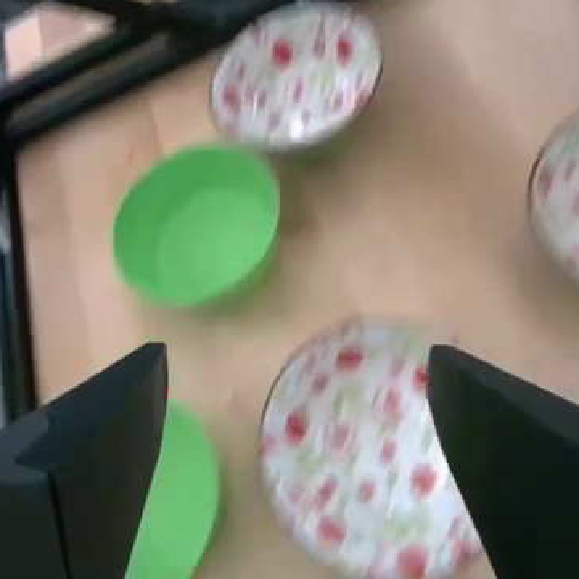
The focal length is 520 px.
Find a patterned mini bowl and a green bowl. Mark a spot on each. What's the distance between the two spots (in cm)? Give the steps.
Patterned mini bowl: pixel (295, 81), depth ≈ 39.8 cm
Green bowl: pixel (198, 211), depth ≈ 39.2 cm
Offset in the image plane ≈ 12.5 cm
Depth offset = 39.8 − 39.2 = 0.6 cm
Total distance = √(offset in the image plane² + depth offset²) = √(12.5² + 0.6²) = 12.5 cm
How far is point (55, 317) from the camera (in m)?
0.401
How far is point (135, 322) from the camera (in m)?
0.377
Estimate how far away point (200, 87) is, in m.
0.449
